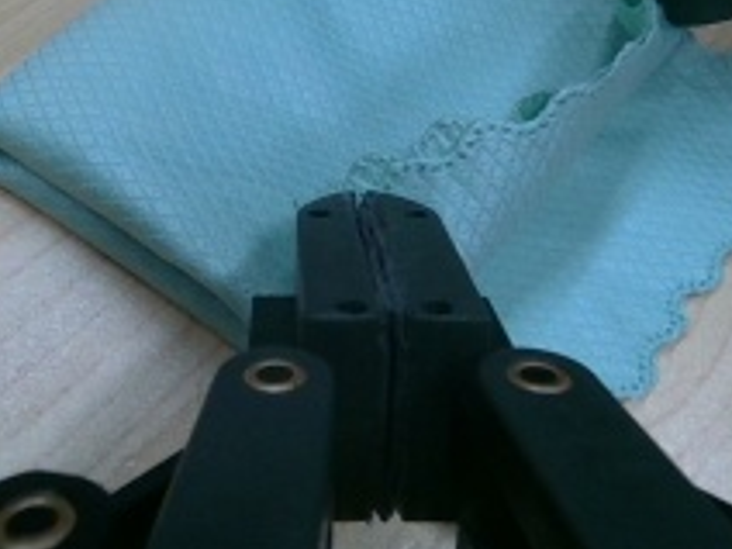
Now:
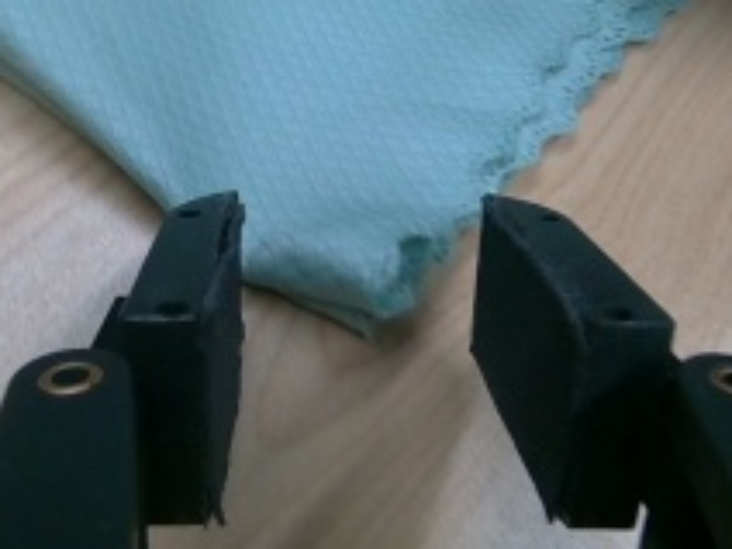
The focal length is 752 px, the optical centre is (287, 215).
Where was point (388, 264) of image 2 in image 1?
hidden
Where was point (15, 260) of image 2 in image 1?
hidden
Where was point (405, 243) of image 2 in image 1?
hidden
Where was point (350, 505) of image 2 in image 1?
out of view
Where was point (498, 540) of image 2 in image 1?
out of view
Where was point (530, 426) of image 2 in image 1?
on the gripper
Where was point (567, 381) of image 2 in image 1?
on the gripper
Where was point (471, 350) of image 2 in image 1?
out of view
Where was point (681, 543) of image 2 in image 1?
on the gripper
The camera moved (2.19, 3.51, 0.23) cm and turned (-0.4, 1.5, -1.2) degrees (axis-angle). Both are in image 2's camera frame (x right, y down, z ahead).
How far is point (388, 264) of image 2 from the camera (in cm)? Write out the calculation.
Same point in image 1: hidden, so can't triangulate
Estimated depth ≈ 10.5 cm
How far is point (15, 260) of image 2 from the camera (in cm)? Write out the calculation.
Same point in image 1: hidden, so can't triangulate
Estimated depth ≈ 11.1 cm
